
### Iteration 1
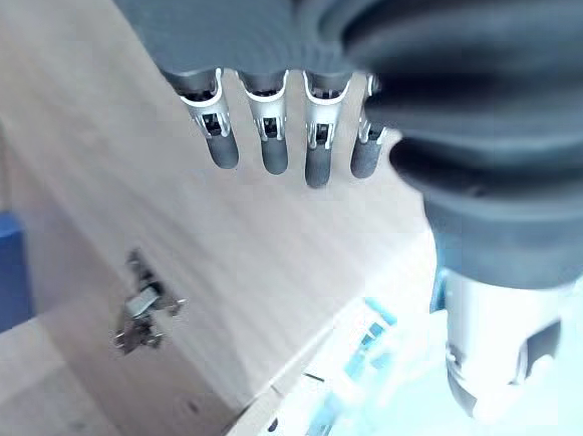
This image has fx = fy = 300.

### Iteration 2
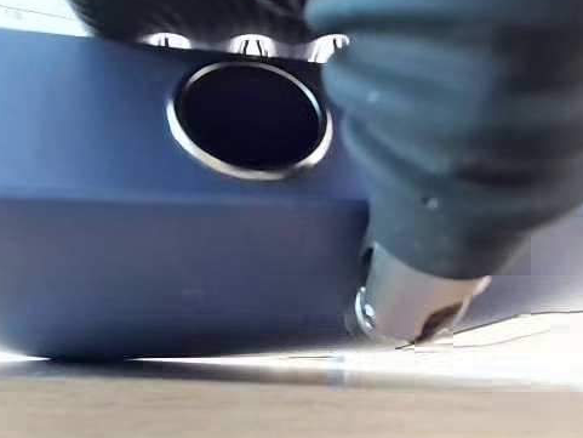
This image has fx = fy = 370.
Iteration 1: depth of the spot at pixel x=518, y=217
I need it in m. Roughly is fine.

0.04m

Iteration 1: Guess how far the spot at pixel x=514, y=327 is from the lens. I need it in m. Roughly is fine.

0.06m

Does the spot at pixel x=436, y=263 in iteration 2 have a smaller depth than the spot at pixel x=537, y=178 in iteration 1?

Nope

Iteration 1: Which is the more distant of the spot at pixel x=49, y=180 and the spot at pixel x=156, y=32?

The spot at pixel x=49, y=180

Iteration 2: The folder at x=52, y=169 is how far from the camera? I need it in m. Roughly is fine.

0.06m

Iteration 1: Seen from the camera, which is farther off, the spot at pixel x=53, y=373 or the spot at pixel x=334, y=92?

The spot at pixel x=53, y=373

